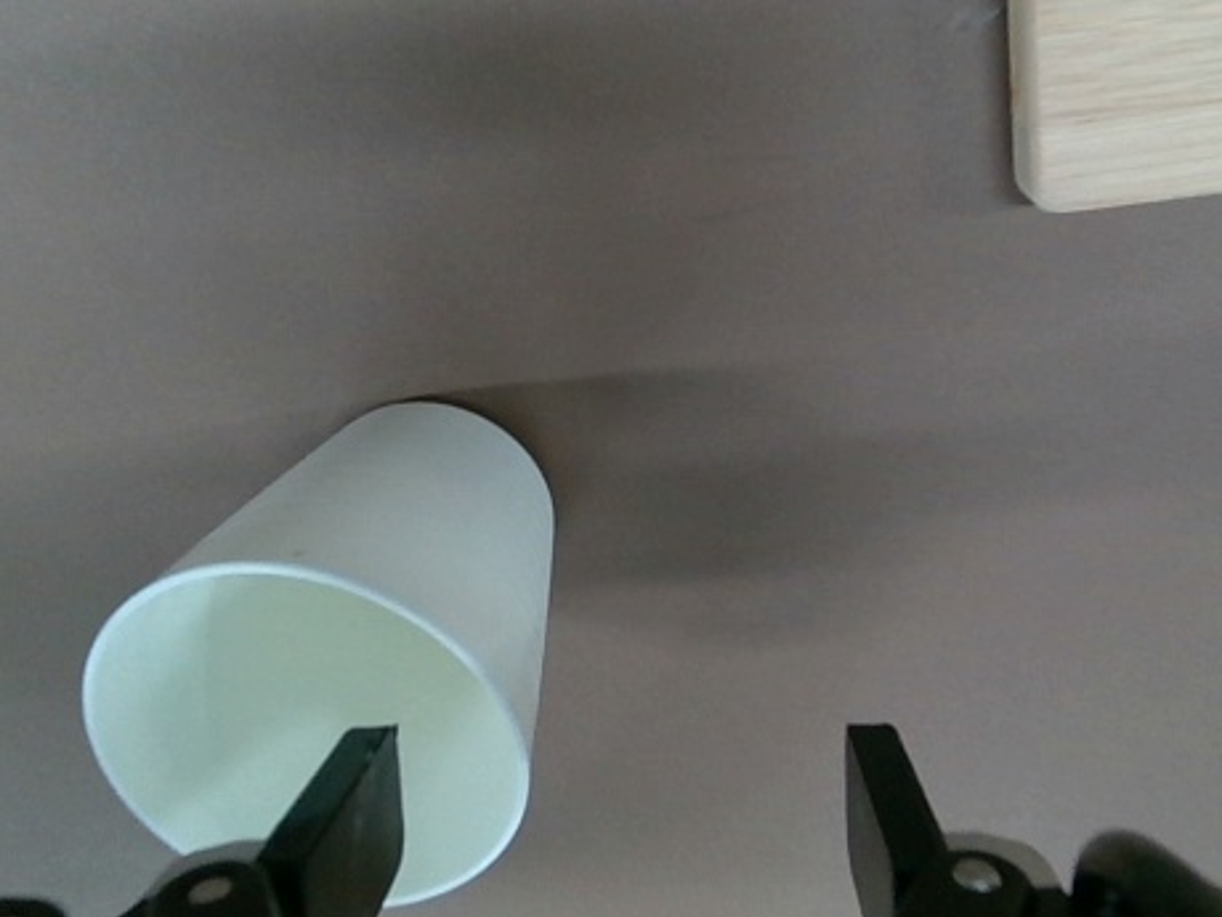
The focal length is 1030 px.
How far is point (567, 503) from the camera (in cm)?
24.3
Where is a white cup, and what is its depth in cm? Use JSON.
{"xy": [375, 594], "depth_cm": 16.0}
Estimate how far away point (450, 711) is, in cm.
20.4
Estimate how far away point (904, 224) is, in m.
0.210
